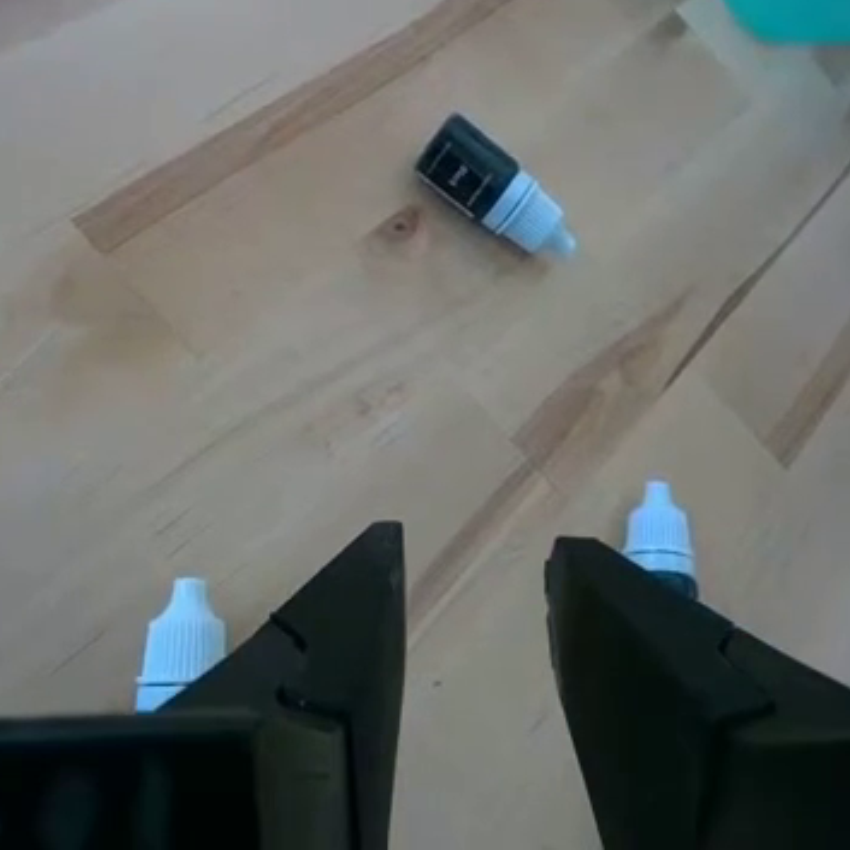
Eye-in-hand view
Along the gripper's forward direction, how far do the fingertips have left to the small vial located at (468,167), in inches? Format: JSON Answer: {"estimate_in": 4.7}
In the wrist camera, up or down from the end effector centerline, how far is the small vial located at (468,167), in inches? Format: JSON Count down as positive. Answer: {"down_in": -1.9}
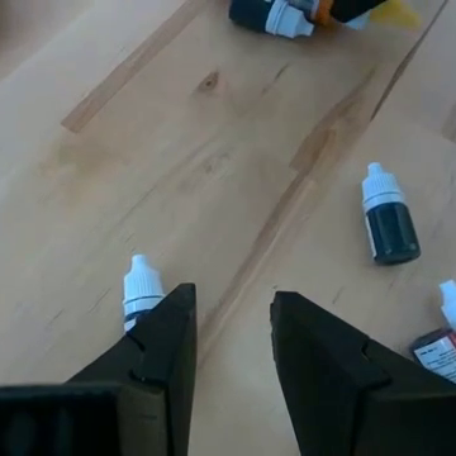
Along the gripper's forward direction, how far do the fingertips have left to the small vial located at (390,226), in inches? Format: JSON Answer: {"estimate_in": 2.8}
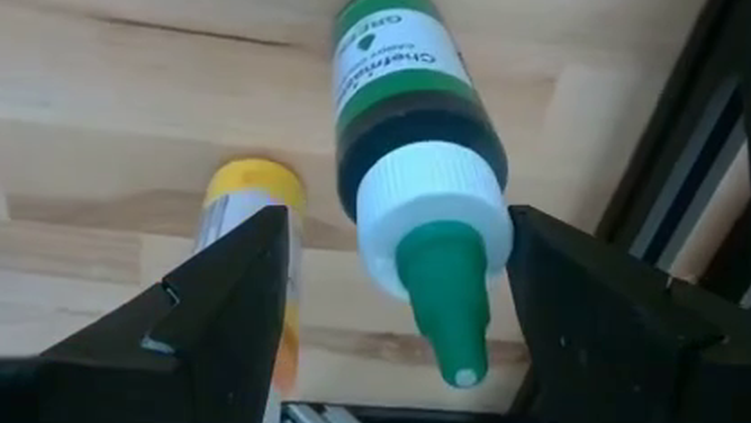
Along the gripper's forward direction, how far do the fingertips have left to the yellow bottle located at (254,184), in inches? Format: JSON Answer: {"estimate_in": 3.1}
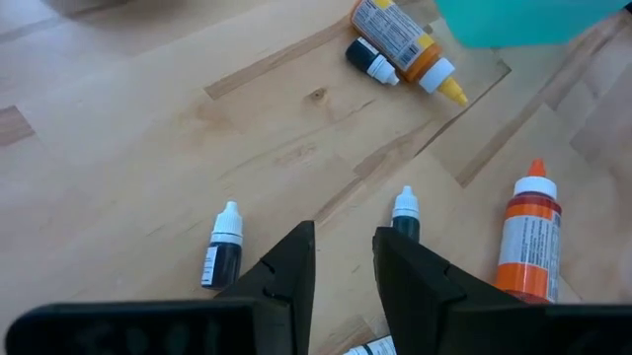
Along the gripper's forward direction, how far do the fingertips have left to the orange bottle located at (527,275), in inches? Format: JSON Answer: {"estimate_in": 2.9}
